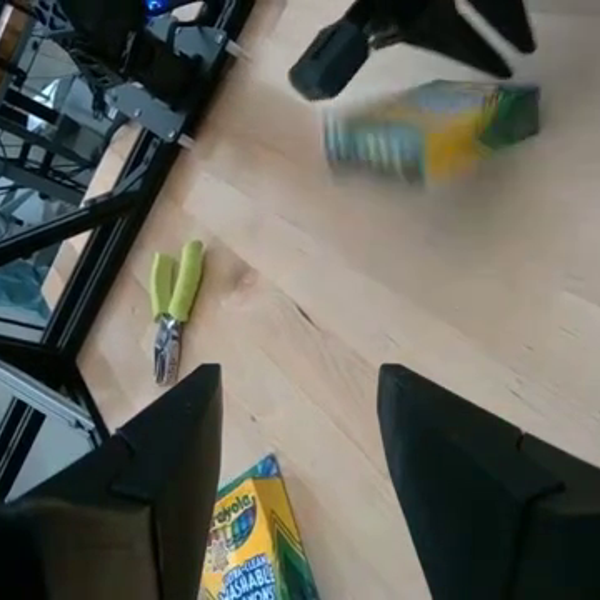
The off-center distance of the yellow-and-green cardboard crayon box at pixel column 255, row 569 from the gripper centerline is 0.01 meters to the left.
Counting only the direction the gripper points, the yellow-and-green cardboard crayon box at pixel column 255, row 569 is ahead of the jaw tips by 0.16 meters.
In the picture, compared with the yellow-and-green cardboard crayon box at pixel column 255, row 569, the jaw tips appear higher.
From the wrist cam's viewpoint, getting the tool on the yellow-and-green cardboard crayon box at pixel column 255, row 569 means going down.
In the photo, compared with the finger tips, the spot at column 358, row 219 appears higher.
